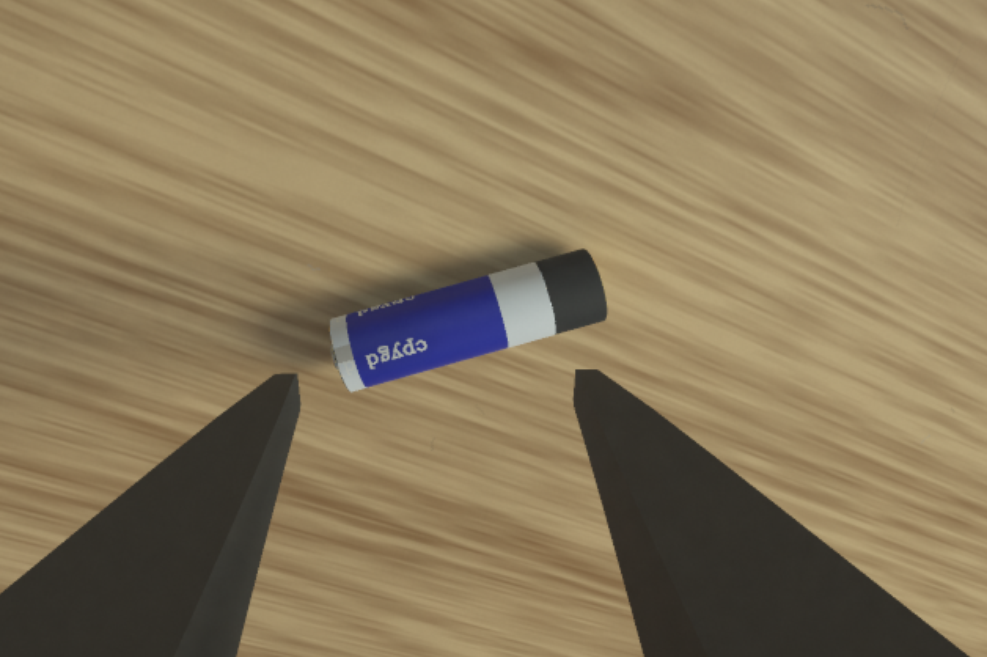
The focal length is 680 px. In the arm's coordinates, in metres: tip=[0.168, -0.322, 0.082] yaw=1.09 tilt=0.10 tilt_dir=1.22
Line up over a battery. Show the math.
Battery: at (467, 319)
Spot straight below the gripper: (426, 333)
Gap right in the image ≈ 0.007 m
Gap up in the image ≈ 0.001 m
Image right, in the arm's axes = (cos(yaw), sin(yaw)) = (cos(1.09), sin(1.09)) = (0.462, 0.887)
Image up, in the arm's axes = (-sin(yaw), cos(yaw)) = (-0.887, 0.462)
Move = gap right * image right + gap up * image up = 0.007 * (0.462, 0.887) + 0.001 * (-0.887, 0.462) = (0.002, 0.007) m
New position = tip + move = (0.168, -0.322) + (0.002, 0.007) = (0.170, -0.315) m
Distance to move = sqrt(0.002^2 + 0.007^2) = 0.007 m
Lined up already (within 0.02 m)? 0.007 < 0.02, so yes
